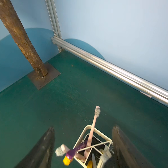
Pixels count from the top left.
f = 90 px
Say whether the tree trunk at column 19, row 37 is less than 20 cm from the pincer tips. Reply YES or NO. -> NO
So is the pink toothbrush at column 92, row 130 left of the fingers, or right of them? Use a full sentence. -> Relative to the end effector, the pink toothbrush at column 92, row 130 falls on the right.
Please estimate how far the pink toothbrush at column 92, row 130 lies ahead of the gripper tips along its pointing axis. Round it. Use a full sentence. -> Measured along the approach axis, the fingertips are short of the pink toothbrush at column 92, row 130 by 11 cm.
